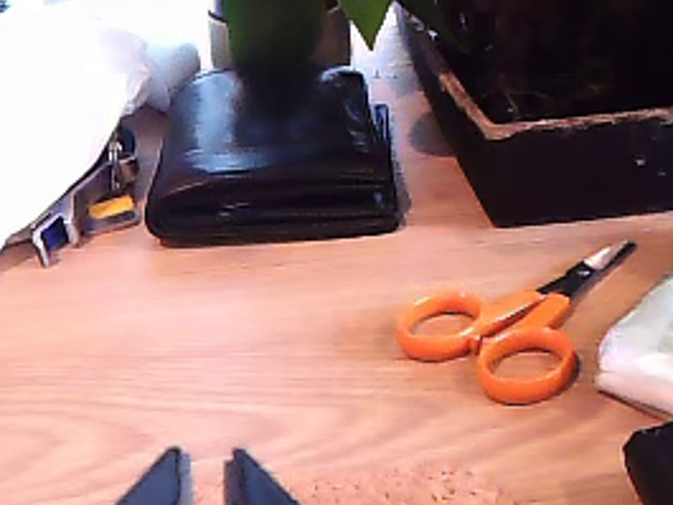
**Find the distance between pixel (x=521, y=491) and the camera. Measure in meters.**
0.315

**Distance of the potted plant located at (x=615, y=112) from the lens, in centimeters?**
40.0

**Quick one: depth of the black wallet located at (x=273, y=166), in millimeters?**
424

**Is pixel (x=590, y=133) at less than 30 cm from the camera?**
No.

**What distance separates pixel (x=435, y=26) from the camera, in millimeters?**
421

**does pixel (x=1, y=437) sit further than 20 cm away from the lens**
Yes.

